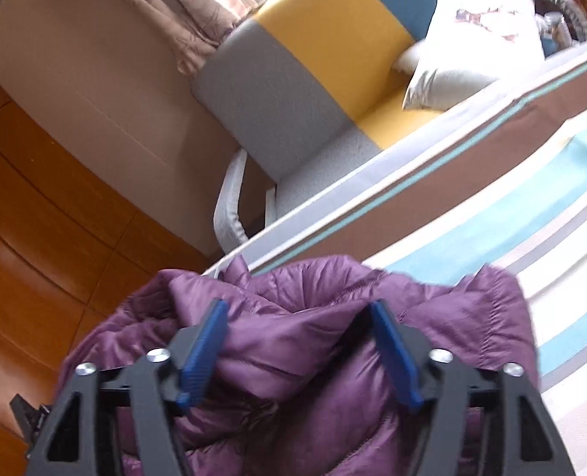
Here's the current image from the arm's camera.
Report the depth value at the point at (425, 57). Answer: 0.458 metres
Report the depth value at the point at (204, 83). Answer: 0.858 metres
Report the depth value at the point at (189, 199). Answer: 1.551 metres
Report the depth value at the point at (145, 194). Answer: 1.520 metres
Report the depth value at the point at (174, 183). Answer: 1.476 metres
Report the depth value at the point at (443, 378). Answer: 0.061 metres
